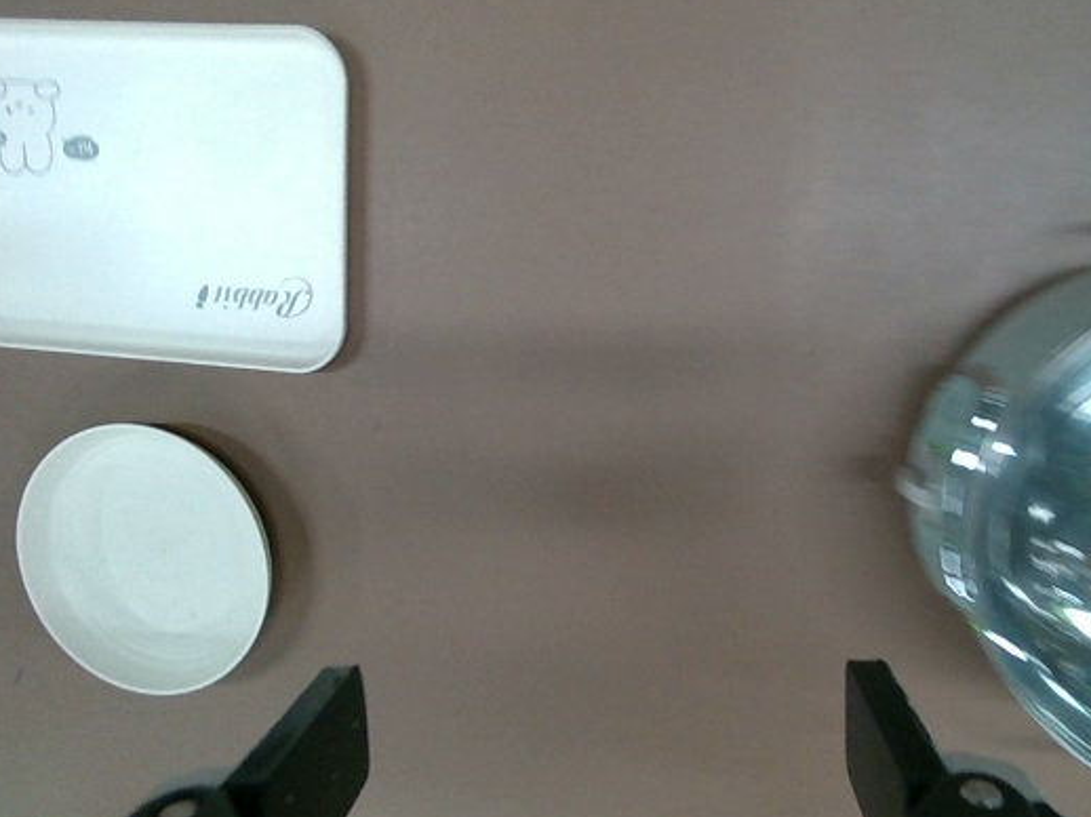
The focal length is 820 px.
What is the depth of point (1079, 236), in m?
0.459
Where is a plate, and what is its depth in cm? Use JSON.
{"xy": [142, 540], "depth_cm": 58.9}
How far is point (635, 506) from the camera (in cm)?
52.6
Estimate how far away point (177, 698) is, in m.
0.608
